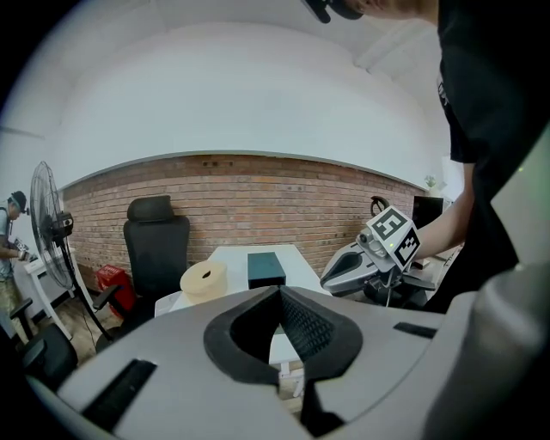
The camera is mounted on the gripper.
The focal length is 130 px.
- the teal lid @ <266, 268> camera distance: 54.7 centimetres
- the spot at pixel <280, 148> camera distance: 82.8 centimetres
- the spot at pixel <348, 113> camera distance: 88.1 centimetres
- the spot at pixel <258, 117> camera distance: 75.7 centimetres
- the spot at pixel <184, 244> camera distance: 78.1 centimetres
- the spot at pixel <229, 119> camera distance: 72.2 centimetres
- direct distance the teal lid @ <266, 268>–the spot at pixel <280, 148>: 76.8 centimetres
